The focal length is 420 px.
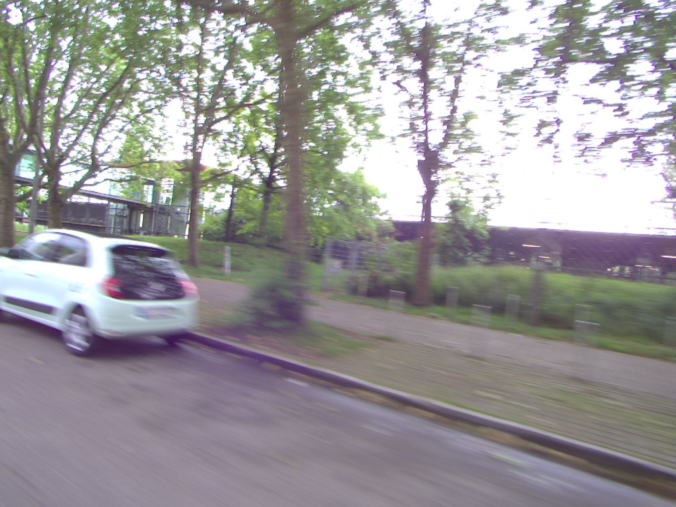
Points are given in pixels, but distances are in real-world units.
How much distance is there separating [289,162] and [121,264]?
3250 millimetres

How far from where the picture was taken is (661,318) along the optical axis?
11.8 meters

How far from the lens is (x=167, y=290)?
5708 mm

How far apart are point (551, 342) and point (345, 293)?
27.1ft

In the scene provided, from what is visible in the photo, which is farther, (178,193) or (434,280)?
(178,193)

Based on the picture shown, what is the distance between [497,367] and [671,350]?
6139mm

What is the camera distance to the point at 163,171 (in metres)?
30.1

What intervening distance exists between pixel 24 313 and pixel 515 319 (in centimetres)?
1231

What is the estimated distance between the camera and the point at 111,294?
5108 mm

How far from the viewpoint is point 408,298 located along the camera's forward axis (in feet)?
48.9

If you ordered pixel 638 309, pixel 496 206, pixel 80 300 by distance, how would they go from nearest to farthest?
pixel 80 300 → pixel 638 309 → pixel 496 206

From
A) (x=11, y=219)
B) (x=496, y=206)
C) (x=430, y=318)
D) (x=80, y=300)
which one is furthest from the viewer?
(x=496, y=206)

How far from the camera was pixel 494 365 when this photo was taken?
23.1 feet

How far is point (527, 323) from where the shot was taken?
507 inches

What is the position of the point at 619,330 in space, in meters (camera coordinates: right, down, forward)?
(7.89, 2.09, 11.98)

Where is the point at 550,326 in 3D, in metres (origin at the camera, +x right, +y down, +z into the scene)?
(6.28, 2.09, 12.54)

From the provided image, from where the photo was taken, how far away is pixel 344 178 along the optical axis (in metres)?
24.7

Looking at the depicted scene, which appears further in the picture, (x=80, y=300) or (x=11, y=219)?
(x=11, y=219)

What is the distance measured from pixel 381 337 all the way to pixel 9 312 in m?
6.18

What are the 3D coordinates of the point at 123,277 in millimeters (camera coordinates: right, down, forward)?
(-2794, 298, 5314)

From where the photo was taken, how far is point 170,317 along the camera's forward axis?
571 centimetres

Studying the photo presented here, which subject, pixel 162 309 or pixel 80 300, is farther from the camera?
pixel 162 309

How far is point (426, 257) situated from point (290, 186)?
7.22 m
